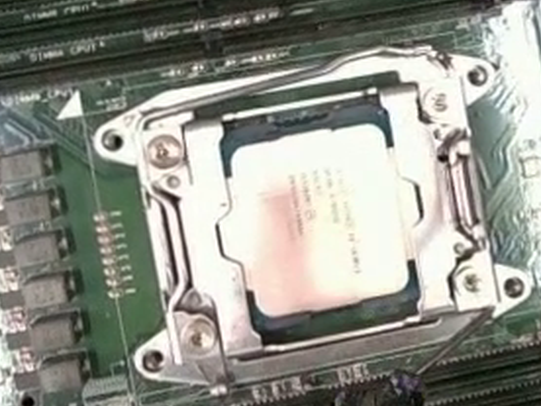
* **d(the point at x=481, y=57, the metal-framed socket at pixel x=175, y=314) (centimeters):** 10.2
* **the point at x=314, y=159 camera distance (centimeters):** 19.3
* **sensor-to-small square silver-grey cpu at pixel x=314, y=220 distance (centimeters):** 19.4
* **depth at the point at x=481, y=57 (centimeters):** 19.9
* **d(the small square silver-grey cpu at pixel x=314, y=220, the point at x=314, y=159) (centimeters):** 1.5
* **measured depth of the metal-framed socket at pixel x=175, y=314 (centimeters):** 19.8
* **distance between the point at x=420, y=275 and the point at x=432, y=36 (centimeters):** 6.2
* **range the point at x=65, y=197 to the point at x=518, y=338 (centimeters):** 12.3
